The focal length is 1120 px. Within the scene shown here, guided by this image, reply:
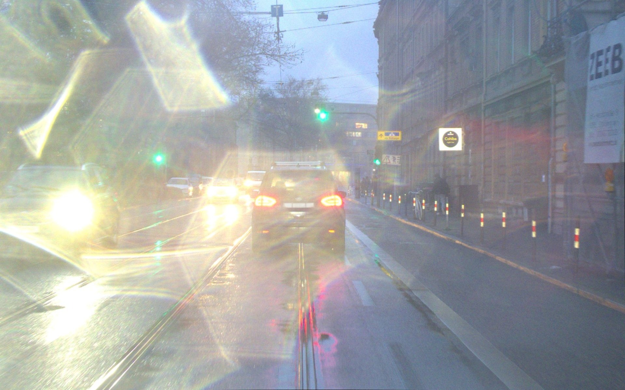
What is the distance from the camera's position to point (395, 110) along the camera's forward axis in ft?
202

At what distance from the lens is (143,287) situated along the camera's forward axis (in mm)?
14661

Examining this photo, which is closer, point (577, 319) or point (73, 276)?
point (577, 319)

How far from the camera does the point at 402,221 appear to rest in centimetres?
6185

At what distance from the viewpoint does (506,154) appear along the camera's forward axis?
38878mm

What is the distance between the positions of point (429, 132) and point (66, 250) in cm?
4371

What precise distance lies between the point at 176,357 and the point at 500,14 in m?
32.3

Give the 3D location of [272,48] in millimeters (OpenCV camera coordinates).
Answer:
(-962, -3591, 28260)

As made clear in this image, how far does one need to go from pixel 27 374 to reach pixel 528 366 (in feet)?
12.8

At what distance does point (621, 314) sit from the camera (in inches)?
517

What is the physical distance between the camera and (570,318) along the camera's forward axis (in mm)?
13299

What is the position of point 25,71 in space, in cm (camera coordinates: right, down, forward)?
(-1026, -431, 4022)

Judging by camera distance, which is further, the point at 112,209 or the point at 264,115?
the point at 264,115

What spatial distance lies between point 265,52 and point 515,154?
1165 cm

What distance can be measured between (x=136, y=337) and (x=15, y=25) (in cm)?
3724

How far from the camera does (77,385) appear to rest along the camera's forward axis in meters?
8.02

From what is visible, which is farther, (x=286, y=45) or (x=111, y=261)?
(x=286, y=45)

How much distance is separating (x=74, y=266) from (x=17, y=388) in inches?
455

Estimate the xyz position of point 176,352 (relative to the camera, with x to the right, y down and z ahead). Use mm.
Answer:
(-1142, 1375, 9533)

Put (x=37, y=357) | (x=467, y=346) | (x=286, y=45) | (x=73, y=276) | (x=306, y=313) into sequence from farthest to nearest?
1. (x=286, y=45)
2. (x=306, y=313)
3. (x=73, y=276)
4. (x=467, y=346)
5. (x=37, y=357)

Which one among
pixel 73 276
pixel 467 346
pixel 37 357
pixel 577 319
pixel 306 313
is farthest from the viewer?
pixel 306 313

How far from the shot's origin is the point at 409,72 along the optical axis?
61.4 metres

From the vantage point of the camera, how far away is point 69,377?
8284mm
